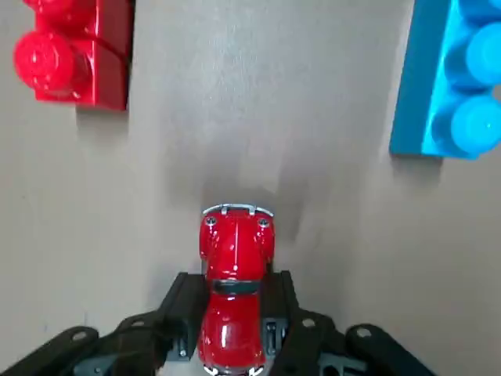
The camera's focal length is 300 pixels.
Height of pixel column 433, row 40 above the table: 0.03m
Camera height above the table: 0.19m
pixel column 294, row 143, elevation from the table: 0.00m
